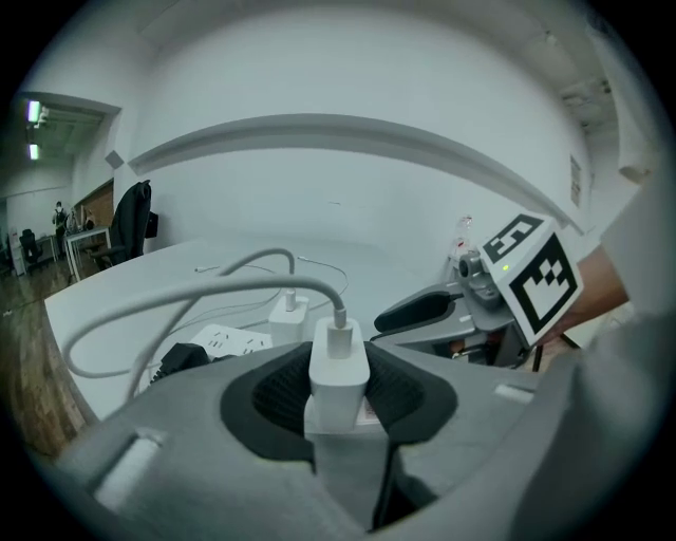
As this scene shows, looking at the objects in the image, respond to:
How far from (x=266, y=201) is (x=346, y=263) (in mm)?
822

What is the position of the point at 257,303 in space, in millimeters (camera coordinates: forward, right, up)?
(272, -148, -66)

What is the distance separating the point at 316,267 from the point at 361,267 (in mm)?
158

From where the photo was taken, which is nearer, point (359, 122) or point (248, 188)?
point (359, 122)

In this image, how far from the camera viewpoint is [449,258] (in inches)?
41.12

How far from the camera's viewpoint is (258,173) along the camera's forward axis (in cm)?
95.2

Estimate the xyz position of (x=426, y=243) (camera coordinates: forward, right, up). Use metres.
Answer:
(1.036, 0.627, 0.171)

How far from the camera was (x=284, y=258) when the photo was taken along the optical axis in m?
0.545

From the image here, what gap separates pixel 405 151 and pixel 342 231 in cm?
67.9

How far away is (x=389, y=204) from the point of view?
3.192ft

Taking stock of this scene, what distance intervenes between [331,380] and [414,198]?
3.726ft

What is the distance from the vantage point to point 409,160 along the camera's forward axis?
2.841 feet

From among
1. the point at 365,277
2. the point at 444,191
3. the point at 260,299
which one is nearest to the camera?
the point at 260,299

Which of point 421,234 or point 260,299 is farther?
point 421,234

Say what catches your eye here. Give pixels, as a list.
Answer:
- white charger (338, 365)

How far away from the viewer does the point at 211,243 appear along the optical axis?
644 mm

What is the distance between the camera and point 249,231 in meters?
1.091

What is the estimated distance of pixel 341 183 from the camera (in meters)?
0.951
